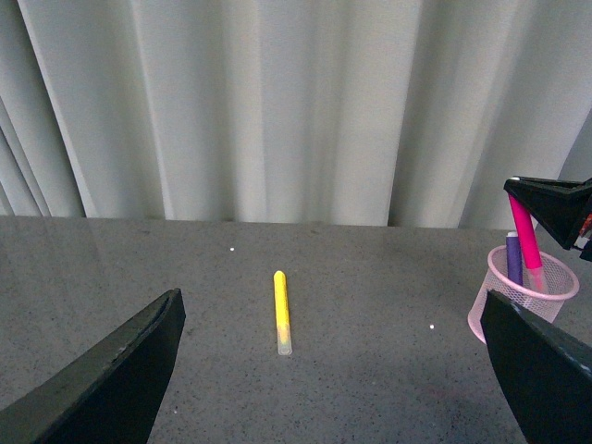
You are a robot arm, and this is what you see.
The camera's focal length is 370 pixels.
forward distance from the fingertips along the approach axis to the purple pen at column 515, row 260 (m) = 0.259
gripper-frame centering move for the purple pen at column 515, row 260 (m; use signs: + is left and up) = [-0.238, -0.168]
